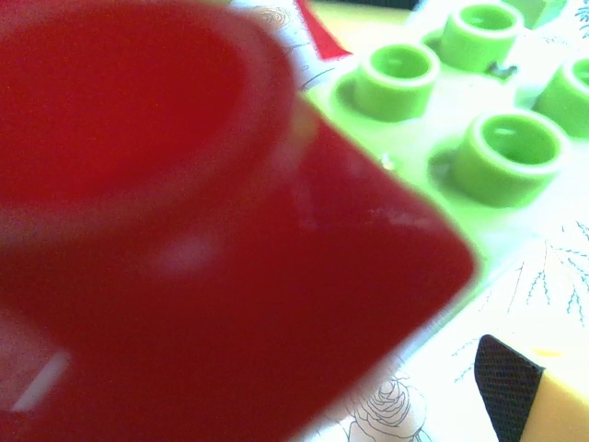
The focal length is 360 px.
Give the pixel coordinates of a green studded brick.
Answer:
[460,120]

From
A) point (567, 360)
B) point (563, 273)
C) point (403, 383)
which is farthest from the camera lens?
point (563, 273)

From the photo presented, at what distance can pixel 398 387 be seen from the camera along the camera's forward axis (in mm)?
123

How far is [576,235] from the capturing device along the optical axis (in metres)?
0.156

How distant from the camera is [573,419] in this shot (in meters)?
0.062

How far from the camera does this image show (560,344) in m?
0.130

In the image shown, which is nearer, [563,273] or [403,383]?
[403,383]

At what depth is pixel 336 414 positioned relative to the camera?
0.118m

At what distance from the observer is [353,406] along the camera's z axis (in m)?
0.120

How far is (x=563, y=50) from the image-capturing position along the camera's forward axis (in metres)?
0.234

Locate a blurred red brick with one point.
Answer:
(184, 258)

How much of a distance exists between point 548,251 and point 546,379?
104 mm

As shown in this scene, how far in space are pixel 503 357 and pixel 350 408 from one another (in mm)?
58

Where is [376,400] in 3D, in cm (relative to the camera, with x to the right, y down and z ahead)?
(2.7, 6.1, 12.1)

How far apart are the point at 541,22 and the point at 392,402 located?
0.272 meters

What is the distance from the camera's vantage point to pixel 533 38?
0.793ft

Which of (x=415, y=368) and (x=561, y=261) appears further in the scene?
(x=561, y=261)

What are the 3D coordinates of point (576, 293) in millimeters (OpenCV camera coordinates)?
(111, 29, 141)
